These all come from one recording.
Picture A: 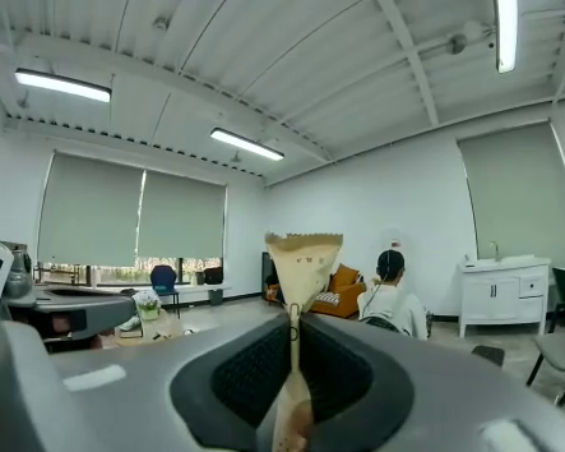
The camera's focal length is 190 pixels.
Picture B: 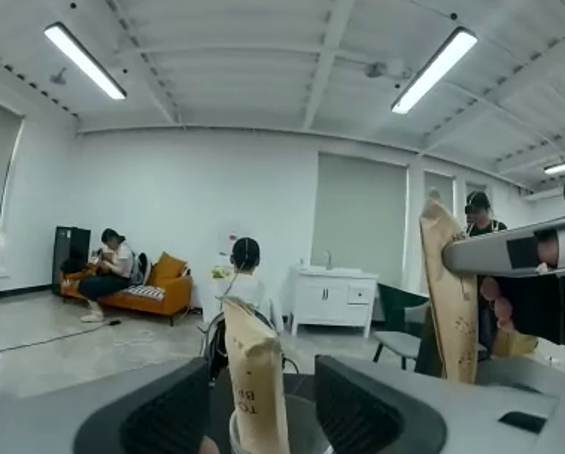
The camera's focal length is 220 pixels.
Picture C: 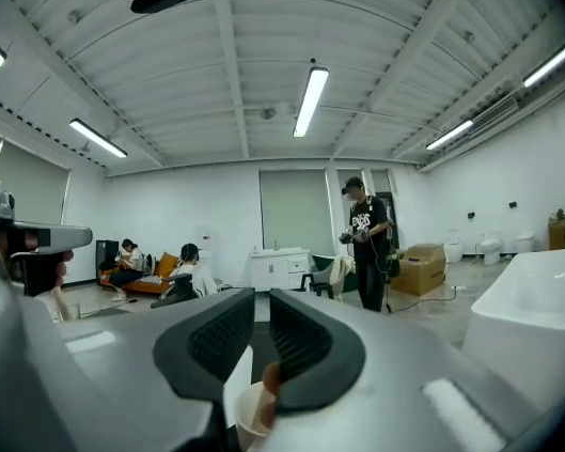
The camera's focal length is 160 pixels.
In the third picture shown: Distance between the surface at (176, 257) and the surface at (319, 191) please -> 3.27 meters
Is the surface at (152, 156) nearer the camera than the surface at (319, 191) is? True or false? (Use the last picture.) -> True
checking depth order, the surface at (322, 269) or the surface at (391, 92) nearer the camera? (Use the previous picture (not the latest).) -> The surface at (391, 92)
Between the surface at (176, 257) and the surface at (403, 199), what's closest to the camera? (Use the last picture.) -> The surface at (176, 257)
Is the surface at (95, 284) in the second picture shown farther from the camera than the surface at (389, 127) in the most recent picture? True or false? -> False
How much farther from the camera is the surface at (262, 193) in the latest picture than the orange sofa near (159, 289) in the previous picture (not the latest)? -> 0.87 meters
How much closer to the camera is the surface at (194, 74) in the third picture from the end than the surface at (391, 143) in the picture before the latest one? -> 1.47 meters
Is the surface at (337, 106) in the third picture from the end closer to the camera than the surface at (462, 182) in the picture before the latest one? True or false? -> True
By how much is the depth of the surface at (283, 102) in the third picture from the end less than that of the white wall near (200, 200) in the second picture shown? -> 0.86 meters
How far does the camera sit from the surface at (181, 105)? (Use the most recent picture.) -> 1.55 meters
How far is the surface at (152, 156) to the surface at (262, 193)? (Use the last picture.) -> 2.32 meters
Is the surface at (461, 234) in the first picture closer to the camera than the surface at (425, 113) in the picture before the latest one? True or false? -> True
